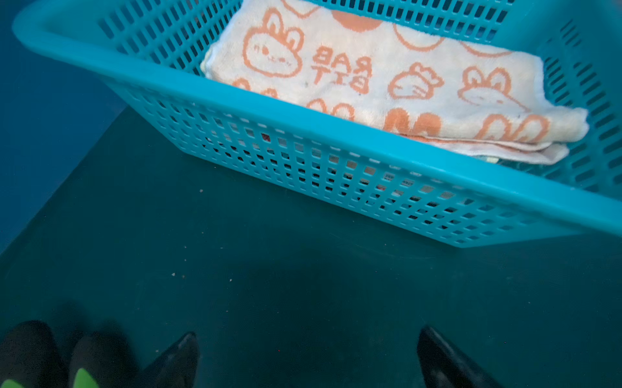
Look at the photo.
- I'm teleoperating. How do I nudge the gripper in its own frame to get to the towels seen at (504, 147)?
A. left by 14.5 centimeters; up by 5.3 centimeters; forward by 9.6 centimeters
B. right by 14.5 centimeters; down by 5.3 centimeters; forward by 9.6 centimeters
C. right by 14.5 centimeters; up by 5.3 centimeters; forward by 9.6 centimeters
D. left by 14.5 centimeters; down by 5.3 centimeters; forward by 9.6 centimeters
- C. right by 14.5 centimeters; up by 5.3 centimeters; forward by 9.6 centimeters
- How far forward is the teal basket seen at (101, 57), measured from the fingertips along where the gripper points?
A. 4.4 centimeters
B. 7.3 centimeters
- B. 7.3 centimeters
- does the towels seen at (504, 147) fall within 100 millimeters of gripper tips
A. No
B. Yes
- A. No
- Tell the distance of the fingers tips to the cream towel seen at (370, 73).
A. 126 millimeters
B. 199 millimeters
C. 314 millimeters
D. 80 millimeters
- B. 199 millimeters
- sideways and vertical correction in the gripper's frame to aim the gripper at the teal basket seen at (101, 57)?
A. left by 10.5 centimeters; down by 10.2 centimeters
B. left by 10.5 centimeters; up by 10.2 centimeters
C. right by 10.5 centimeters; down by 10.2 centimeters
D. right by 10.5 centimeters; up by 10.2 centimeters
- B. left by 10.5 centimeters; up by 10.2 centimeters
